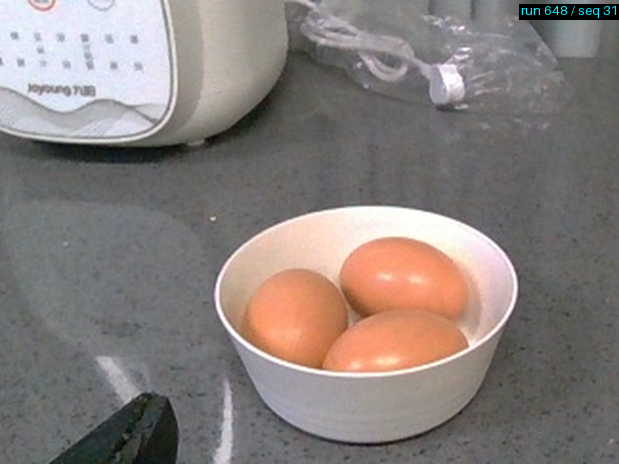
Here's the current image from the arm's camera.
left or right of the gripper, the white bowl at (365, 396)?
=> Left
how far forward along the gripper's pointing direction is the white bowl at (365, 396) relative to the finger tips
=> Approximately 124 mm
